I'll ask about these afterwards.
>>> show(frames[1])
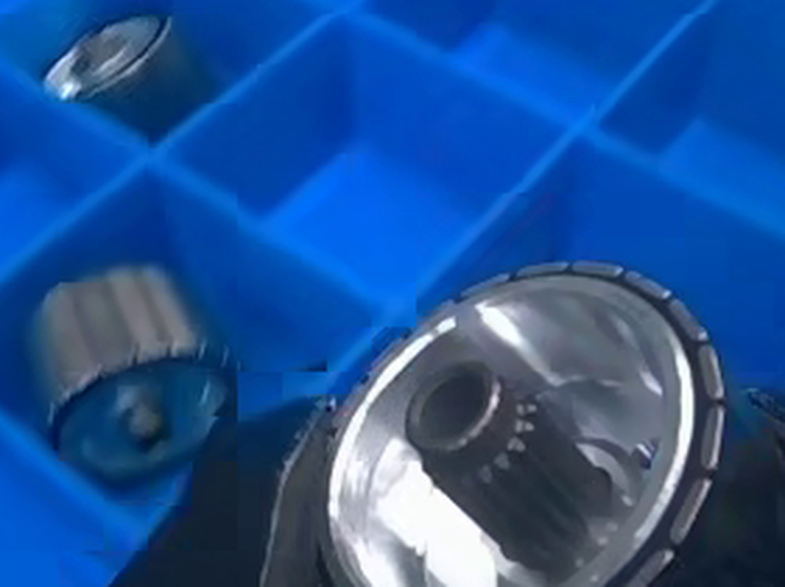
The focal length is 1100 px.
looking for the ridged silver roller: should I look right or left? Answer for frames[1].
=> left
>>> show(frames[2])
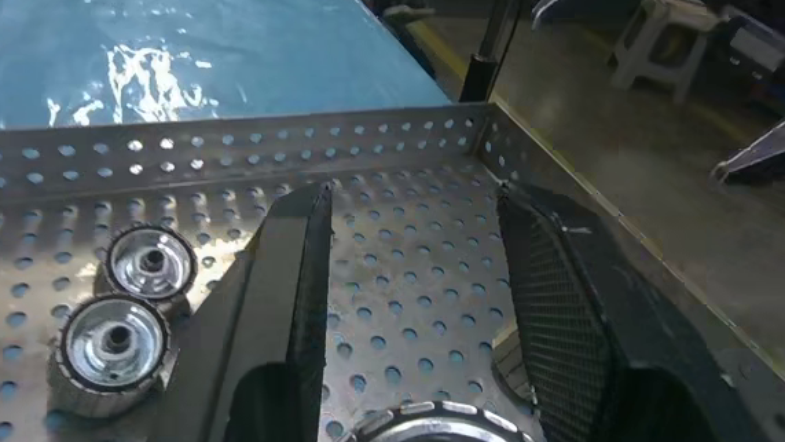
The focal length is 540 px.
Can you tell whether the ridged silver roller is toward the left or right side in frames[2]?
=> left
